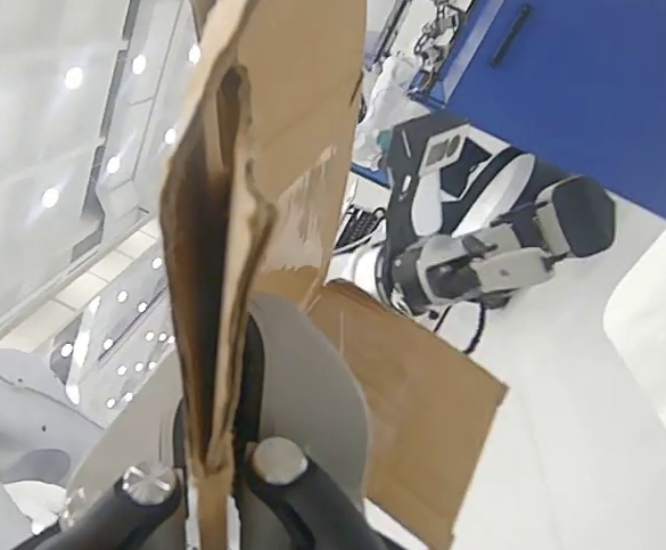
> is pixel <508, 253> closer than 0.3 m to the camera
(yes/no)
No
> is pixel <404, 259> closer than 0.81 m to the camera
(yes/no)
Yes
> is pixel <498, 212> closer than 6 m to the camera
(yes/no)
Yes
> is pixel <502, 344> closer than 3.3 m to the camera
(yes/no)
Yes
